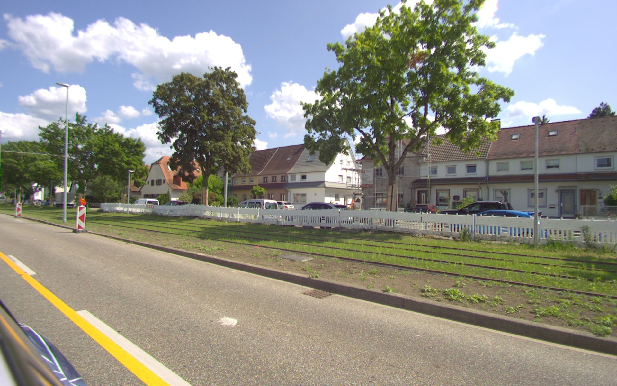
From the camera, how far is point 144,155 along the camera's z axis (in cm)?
3999

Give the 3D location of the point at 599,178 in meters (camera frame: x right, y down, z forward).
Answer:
(21.90, -0.99, 23.70)

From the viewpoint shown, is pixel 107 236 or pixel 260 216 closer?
pixel 107 236

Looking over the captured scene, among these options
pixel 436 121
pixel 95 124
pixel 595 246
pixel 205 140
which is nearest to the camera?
pixel 595 246

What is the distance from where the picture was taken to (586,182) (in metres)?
24.6

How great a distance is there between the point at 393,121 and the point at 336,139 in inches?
129

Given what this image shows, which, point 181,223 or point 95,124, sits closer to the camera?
point 181,223

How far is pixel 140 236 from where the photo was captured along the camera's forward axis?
1355 cm

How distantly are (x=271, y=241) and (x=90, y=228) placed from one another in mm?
11347

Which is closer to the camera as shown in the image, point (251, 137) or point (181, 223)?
point (181, 223)

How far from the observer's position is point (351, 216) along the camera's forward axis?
16.6 metres

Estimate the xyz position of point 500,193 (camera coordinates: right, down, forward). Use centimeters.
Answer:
(1758, 13, 2864)

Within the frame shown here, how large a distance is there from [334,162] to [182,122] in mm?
13537

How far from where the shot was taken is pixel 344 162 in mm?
44386

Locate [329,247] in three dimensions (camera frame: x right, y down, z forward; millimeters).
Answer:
(897, 1869, 11166)

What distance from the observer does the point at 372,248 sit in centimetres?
1071

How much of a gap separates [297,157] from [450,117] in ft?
108

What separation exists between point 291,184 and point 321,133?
25360mm

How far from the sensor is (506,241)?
11844 millimetres

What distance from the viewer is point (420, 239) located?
1336 cm

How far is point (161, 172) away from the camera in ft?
200

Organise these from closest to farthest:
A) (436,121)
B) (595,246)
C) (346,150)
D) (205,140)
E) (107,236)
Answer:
(595,246), (107,236), (436,121), (346,150), (205,140)

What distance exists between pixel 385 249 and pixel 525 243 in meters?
6.13
